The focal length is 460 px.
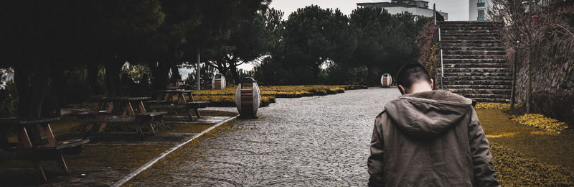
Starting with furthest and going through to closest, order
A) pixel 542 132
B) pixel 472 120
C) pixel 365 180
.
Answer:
pixel 542 132
pixel 365 180
pixel 472 120

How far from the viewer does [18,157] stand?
519 centimetres

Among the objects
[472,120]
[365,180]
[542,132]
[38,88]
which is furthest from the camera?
[542,132]

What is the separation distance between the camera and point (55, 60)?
22.6ft

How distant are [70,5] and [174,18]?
4593mm

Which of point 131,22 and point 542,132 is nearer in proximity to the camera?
point 131,22

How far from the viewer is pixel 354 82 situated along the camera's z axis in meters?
45.5

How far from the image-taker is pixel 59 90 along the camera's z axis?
43.0ft

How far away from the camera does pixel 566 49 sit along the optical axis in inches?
392

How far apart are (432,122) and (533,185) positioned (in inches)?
126

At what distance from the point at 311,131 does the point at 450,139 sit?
7.53m

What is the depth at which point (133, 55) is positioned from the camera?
11586mm

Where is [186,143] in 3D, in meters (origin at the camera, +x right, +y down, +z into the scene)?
(-1.73, 0.86, 7.94)

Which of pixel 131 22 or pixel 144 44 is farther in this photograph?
pixel 144 44

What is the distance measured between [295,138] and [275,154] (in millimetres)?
1802

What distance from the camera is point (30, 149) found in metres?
5.12

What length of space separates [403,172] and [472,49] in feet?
60.6

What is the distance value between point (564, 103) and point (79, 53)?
29.7 feet

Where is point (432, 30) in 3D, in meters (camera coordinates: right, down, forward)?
(7.00, -3.03, 22.33)

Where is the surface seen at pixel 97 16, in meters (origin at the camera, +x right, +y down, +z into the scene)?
(-2.57, -1.05, 6.30)

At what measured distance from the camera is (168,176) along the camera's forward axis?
559cm
